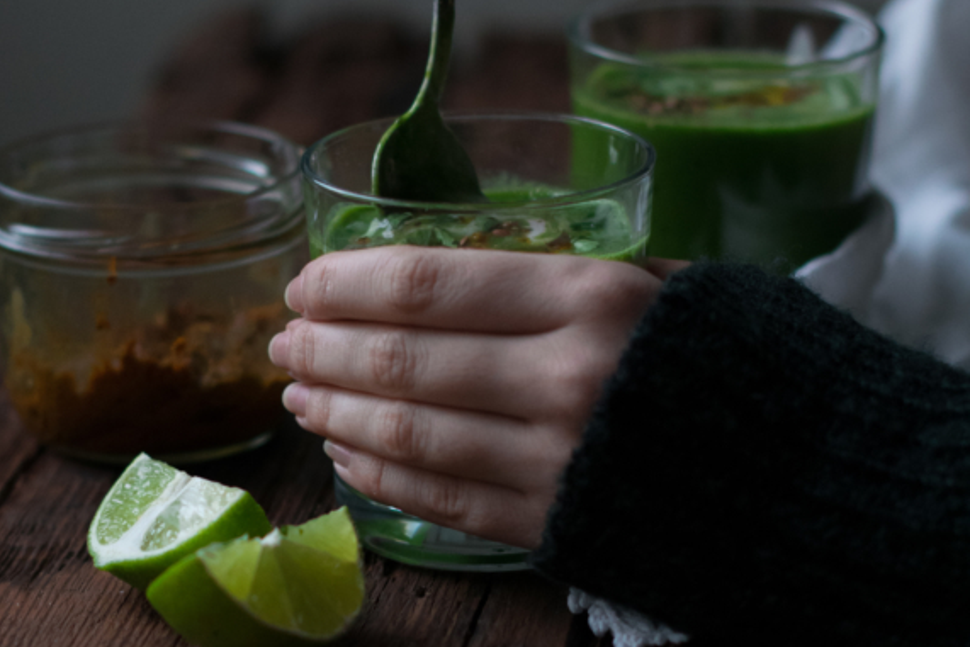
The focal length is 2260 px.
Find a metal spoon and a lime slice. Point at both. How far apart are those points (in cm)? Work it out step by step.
Metal spoon: at (423, 121), depth ~ 56.7 cm
Lime slice: at (267, 591), depth ~ 49.6 cm
Difference across the image ~ 11.8 cm
Depth difference = 56.7 - 49.6 = 7.1 cm
Distance = sqrt(difference across the image**2 + depth difference**2) = sqrt(11.8**2 + 7.1**2) = 13.8 cm
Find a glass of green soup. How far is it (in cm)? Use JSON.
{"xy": [515, 214], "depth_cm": 52.7}
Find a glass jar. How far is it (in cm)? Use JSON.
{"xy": [145, 282], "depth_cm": 60.4}
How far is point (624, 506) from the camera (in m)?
0.49
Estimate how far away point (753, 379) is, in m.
0.50
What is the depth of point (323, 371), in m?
0.54
